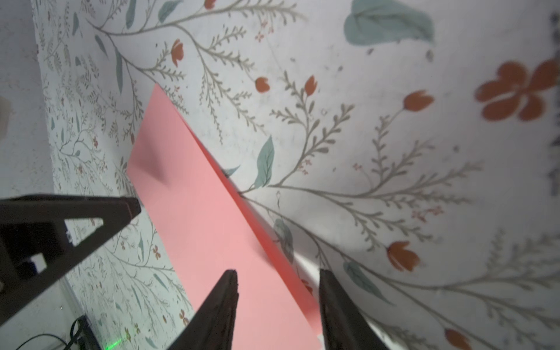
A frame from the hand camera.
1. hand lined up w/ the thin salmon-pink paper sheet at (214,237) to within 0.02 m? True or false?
False.
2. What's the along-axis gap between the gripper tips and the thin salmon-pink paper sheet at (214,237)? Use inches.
Approx. 1.6 in.
